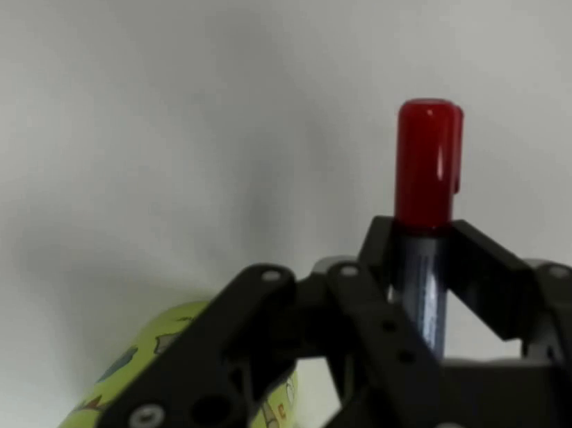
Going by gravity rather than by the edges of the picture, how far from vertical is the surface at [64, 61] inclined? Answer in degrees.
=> 90
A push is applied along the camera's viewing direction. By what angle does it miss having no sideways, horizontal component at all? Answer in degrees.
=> 19
